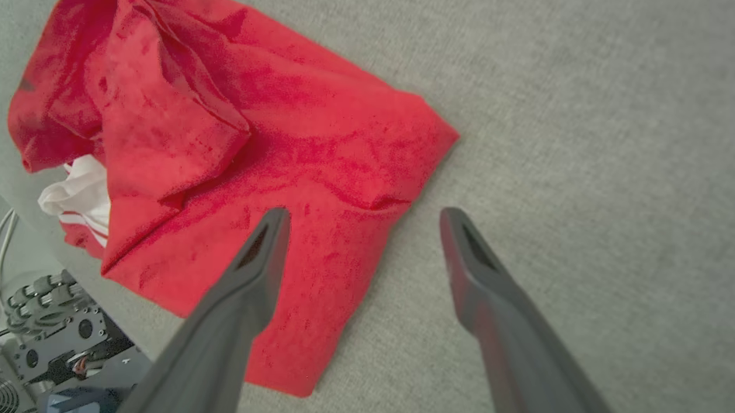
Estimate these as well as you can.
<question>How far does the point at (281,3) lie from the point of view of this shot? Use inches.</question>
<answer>Roughly 8.5 in</answer>
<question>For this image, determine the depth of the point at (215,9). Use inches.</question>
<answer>Roughly 8.1 in</answer>
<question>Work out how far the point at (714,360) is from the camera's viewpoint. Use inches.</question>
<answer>Roughly 5.8 in</answer>
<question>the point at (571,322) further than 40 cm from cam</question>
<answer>No</answer>
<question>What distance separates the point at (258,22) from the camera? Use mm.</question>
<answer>Roughly 206 mm</answer>
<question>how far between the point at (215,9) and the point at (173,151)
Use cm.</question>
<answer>Roughly 9.3 cm</answer>
